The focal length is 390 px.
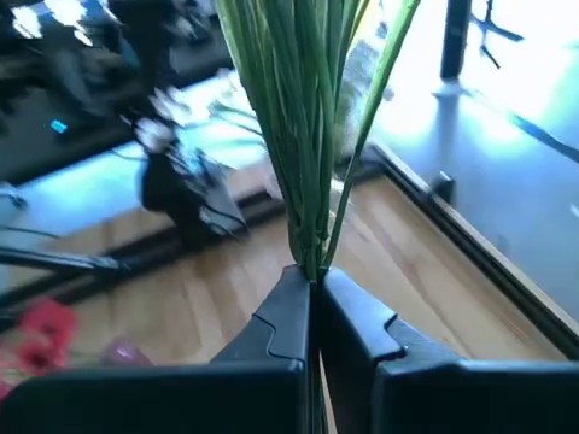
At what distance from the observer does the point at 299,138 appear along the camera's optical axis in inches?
3.96

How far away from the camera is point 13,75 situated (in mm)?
256

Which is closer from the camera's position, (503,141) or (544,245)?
(544,245)

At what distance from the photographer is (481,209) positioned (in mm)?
1750

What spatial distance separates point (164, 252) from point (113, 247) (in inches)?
4.38

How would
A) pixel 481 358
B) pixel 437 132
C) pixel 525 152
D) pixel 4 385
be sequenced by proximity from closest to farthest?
1. pixel 4 385
2. pixel 481 358
3. pixel 525 152
4. pixel 437 132

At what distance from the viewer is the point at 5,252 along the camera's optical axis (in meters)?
0.543

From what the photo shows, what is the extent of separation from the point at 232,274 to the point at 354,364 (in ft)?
1.915

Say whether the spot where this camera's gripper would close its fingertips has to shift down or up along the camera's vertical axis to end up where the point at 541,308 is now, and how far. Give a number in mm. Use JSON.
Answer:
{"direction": "down", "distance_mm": 98}

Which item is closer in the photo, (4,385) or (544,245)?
(4,385)

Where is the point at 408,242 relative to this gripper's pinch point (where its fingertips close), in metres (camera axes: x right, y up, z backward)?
(0.179, -0.023, -0.516)

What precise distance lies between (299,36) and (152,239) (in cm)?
65.7

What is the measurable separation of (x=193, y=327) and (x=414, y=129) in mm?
1970

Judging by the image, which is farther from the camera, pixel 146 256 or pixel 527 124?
pixel 527 124

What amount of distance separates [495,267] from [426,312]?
120 mm

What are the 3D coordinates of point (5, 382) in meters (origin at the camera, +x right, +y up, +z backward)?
(-0.191, -0.111, -0.257)

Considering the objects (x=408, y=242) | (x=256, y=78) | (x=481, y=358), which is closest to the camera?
(x=256, y=78)

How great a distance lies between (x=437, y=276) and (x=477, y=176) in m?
1.516

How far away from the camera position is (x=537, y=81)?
2.351m

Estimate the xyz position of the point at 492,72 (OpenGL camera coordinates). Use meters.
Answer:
(1.296, 0.921, -2.505)

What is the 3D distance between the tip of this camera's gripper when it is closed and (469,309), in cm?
49.4

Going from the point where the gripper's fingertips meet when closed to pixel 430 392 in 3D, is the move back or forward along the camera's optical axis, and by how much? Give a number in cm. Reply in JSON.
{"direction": "back", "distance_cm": 6.6}

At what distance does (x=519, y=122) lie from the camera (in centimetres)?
211.8

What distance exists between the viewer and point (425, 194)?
25.77 inches

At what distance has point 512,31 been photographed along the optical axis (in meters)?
2.816

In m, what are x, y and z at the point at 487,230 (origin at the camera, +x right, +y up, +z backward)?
(0.840, -0.059, -1.667)

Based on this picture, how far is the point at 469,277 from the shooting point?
0.564 m
